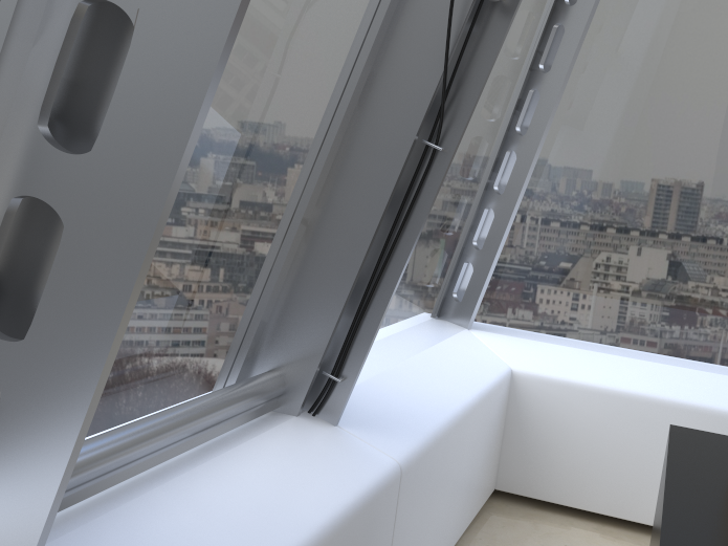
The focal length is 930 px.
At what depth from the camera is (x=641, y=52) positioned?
408 cm

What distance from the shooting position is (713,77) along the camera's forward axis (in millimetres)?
3997

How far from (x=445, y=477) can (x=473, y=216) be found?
1662 mm

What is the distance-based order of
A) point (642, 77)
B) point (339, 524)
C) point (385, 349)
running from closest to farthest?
1. point (339, 524)
2. point (385, 349)
3. point (642, 77)

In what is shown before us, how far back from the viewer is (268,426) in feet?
8.25

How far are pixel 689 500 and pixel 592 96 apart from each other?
2676 millimetres

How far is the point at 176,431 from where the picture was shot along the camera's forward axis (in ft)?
6.88

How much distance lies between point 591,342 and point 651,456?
0.75 metres

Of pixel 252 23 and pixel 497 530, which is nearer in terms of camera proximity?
pixel 252 23

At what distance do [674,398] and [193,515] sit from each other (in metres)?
2.70

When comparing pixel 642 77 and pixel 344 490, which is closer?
pixel 344 490

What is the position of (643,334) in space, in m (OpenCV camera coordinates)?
(1.38, 0.30, 4.51)

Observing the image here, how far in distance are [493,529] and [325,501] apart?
1918mm

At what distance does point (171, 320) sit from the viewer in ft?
7.11

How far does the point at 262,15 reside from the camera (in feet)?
6.31

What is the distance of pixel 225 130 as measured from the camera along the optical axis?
2.00 m

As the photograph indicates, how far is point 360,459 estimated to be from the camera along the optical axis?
2553 mm

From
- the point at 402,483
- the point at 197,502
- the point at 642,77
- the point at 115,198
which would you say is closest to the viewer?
the point at 115,198

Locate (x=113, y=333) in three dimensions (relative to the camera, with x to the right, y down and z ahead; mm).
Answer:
(-352, 86, 1327)

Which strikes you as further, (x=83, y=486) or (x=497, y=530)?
(x=497, y=530)

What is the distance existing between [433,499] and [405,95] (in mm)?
1380

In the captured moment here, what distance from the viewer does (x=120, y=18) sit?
1.39m

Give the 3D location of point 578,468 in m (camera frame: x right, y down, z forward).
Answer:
(0.97, 0.89, 4.16)
